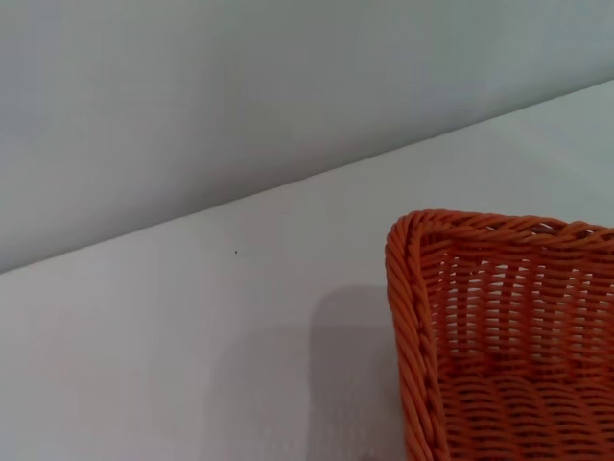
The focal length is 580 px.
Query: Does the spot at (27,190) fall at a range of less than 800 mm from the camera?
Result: Yep
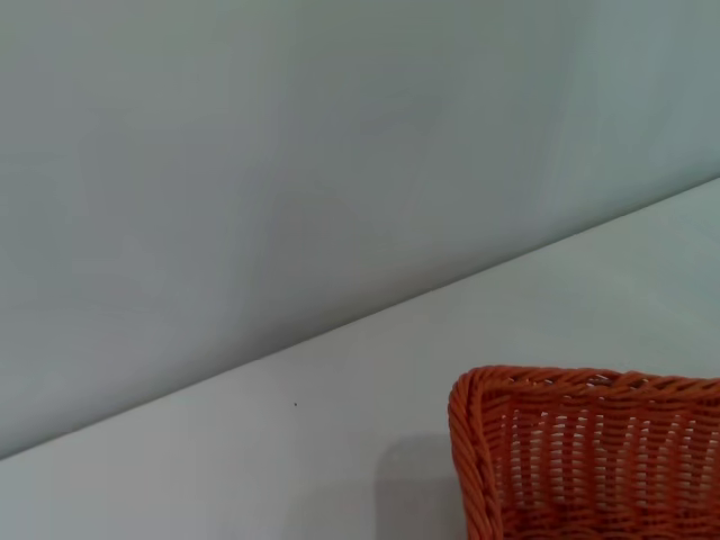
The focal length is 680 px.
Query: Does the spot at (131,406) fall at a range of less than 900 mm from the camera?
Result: Yep
